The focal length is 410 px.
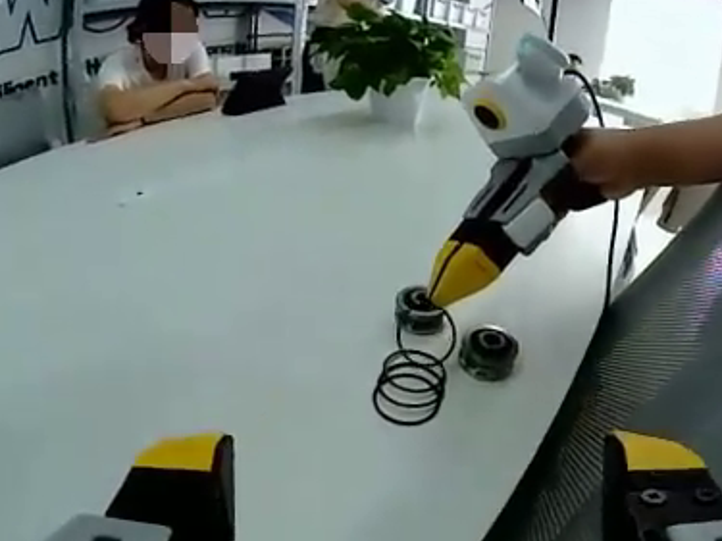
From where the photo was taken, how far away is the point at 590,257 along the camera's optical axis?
16.65 inches

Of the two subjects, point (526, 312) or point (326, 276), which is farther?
point (326, 276)

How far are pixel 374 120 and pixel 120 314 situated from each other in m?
0.82

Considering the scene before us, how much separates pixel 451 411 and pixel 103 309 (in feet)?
1.01

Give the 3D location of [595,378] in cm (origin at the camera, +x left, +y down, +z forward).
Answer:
(-18.0, 8.8, 27.4)

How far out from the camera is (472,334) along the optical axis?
283 millimetres

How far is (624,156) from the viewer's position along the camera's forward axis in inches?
9.71

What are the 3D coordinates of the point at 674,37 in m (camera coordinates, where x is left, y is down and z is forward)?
(-3.895, -3.037, 3.427)

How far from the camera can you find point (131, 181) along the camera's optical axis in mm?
588

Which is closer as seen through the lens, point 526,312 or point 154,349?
point 154,349

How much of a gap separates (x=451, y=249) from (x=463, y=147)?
596 mm

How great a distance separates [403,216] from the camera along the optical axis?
0.50 meters

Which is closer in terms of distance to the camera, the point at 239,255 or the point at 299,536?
the point at 299,536

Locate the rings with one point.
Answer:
[409, 386]

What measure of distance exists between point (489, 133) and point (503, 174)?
35mm

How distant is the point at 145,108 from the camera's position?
95.4 centimetres

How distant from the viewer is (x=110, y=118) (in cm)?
90.3

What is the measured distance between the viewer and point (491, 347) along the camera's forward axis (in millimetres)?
269
